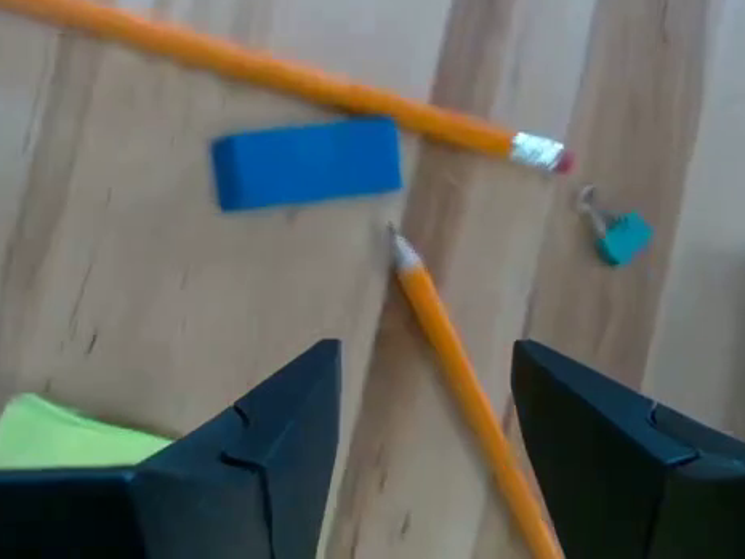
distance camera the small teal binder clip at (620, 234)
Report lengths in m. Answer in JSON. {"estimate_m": 0.159}
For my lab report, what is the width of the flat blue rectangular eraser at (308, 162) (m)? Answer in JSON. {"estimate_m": 0.020}
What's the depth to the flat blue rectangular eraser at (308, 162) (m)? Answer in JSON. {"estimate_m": 0.137}
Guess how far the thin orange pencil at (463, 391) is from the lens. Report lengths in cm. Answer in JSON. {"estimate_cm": 15.0}
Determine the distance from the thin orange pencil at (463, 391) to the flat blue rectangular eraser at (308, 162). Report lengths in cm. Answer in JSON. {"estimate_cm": 7.7}
